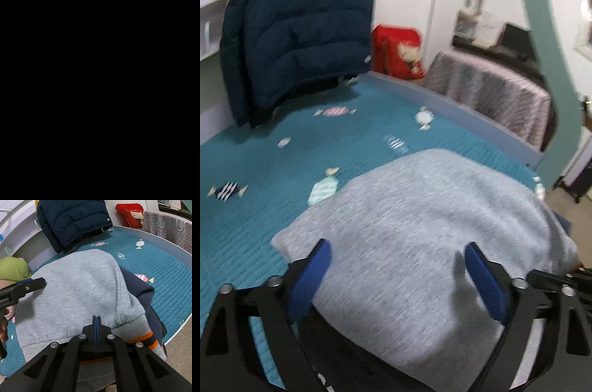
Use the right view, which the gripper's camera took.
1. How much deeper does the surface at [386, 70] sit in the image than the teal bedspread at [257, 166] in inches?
Approx. 21.5 in
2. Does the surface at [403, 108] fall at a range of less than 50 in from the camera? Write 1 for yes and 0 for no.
1
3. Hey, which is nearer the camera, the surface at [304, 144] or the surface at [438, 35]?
The surface at [304, 144]
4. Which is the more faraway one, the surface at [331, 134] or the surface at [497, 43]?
The surface at [497, 43]
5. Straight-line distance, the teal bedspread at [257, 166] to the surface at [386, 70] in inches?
Approx. 38.1 in
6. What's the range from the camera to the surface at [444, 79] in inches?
Approx. 26.6 in
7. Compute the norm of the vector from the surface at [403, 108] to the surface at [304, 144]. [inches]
Approx. 17.2 in
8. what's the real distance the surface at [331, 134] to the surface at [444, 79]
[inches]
Approx. 20.0 in
